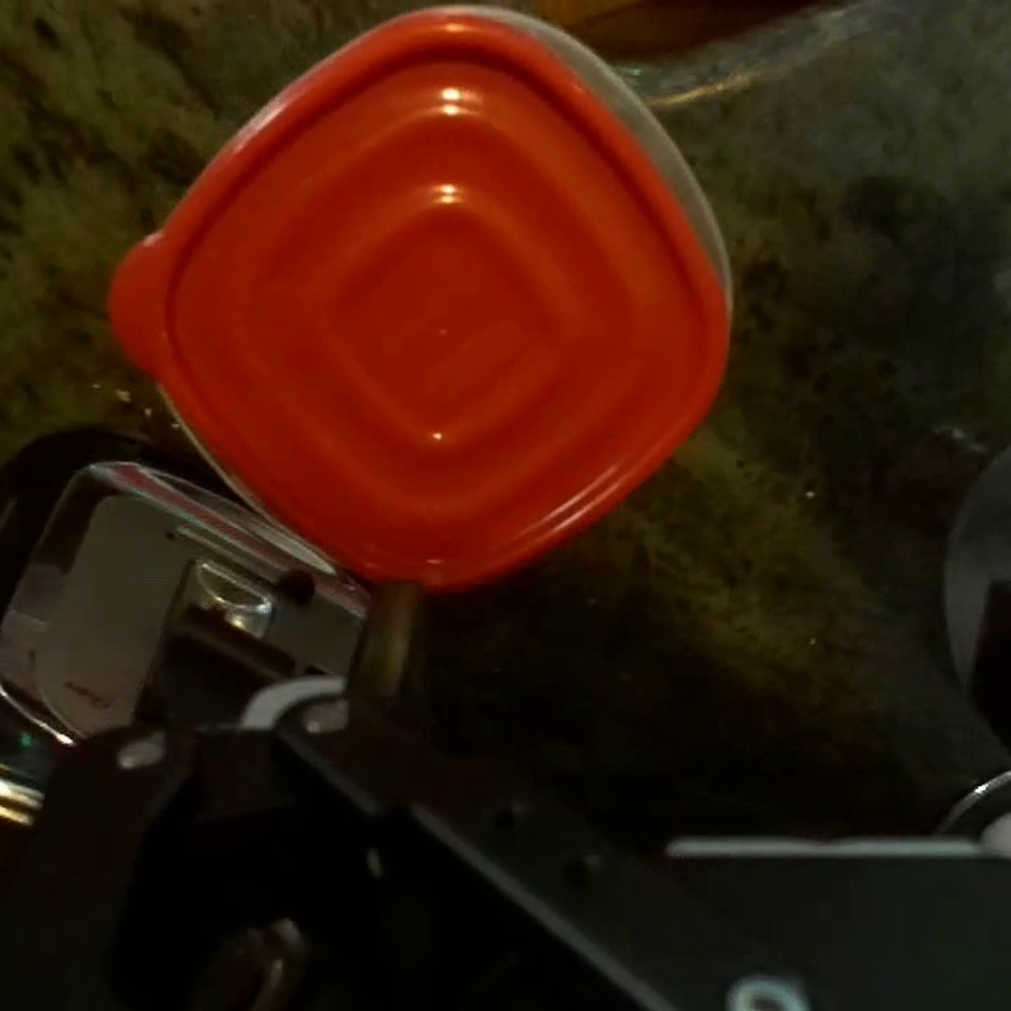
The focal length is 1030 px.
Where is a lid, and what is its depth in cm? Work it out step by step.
Position in the image: (416, 304)
Opposite edges: (258, 116), (616, 504)
Apparent size = √((616 - 258)² + (504 - 116)²) = 528 px
True size ≈ 15.6 cm
Distance = focal length · true size / apparent size = 1030 · 15.6 / 528 = 30.4 cm
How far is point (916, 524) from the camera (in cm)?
45.7
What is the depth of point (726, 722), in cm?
49.8
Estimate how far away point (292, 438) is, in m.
0.319
